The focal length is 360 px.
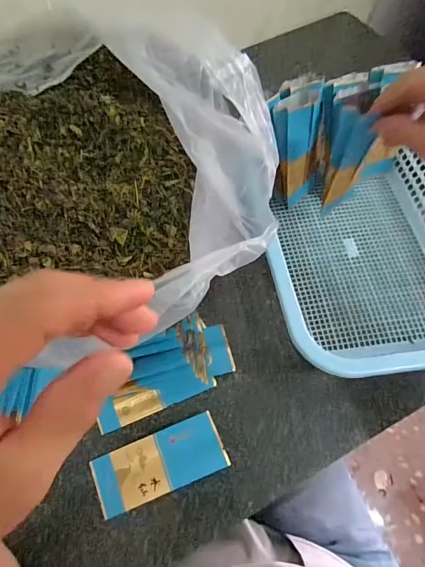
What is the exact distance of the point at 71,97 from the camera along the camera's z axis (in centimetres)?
35.9

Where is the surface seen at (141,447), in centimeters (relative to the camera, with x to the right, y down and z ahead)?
(-7.2, 16.4, 34.1)

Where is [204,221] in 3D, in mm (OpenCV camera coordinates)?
(-9, -48, 290)

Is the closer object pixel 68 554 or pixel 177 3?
pixel 68 554

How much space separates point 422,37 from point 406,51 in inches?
1.26

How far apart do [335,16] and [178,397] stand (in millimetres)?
769

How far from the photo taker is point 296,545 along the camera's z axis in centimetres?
37.5

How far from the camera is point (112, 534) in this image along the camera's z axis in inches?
12.37

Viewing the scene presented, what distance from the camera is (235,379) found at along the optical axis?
388 millimetres

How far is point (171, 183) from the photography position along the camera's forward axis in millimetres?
341

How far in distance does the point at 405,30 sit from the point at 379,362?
0.73 m

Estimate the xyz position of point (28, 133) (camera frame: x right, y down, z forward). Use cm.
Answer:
(-17.1, -13.7, 32.4)

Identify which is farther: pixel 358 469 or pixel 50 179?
pixel 358 469

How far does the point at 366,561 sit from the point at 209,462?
0.22 m

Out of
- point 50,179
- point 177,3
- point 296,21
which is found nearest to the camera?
point 50,179

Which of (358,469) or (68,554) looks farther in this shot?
(358,469)

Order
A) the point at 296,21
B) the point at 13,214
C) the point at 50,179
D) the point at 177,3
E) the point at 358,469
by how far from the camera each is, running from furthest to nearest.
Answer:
the point at 358,469
the point at 296,21
the point at 177,3
the point at 50,179
the point at 13,214

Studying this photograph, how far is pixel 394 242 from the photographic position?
1.552 ft

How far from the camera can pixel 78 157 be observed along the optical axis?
346 millimetres

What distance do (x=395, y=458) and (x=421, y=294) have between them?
2.688 ft

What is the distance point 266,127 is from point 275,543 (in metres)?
0.42

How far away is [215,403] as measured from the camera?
37.2 cm

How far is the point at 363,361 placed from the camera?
1.058 feet
